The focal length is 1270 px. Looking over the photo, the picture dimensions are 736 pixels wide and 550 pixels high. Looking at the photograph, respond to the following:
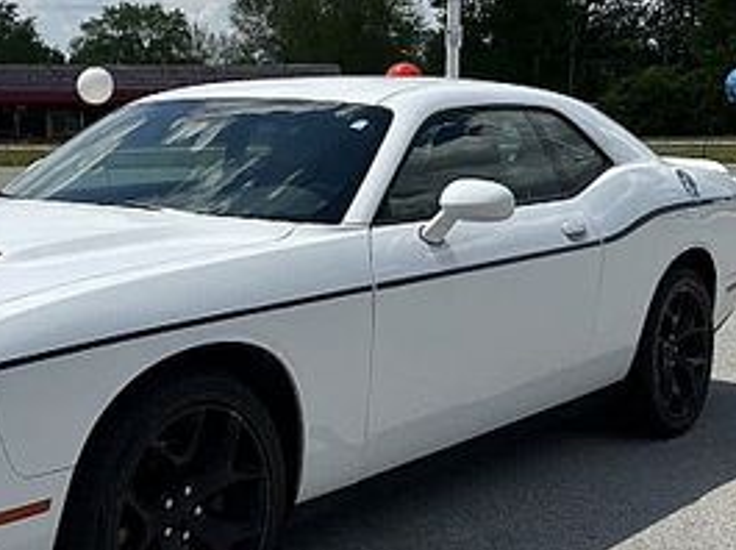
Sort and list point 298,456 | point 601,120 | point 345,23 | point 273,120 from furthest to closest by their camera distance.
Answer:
1. point 345,23
2. point 601,120
3. point 273,120
4. point 298,456

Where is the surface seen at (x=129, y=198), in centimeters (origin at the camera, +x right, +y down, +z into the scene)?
(-77, -24, 402)

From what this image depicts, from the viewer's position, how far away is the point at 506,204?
149 inches

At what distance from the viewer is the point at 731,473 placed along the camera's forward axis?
16.8 ft

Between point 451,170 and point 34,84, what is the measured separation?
57.6 meters

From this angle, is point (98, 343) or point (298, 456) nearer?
point (98, 343)

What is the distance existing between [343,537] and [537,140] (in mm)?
1684

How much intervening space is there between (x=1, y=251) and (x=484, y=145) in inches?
76.2

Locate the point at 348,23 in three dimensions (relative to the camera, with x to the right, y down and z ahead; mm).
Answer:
(-1229, -15509, 78293)

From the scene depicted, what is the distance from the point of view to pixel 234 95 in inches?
178

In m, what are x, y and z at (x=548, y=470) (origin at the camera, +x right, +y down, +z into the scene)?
(0.68, 0.75, 5.05)

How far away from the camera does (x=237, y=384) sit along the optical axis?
10.7 ft

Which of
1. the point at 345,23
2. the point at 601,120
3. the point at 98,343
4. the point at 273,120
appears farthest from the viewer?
the point at 345,23

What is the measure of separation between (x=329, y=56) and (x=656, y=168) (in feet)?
239

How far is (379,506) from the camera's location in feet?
14.9

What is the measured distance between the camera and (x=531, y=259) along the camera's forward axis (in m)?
4.38

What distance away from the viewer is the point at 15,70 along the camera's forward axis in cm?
5928

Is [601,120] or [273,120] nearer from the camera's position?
[273,120]

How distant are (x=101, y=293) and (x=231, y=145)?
1.35 m

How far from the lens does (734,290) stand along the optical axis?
238 inches

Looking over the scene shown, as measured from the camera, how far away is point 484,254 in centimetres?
411

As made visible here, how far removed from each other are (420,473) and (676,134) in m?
58.3
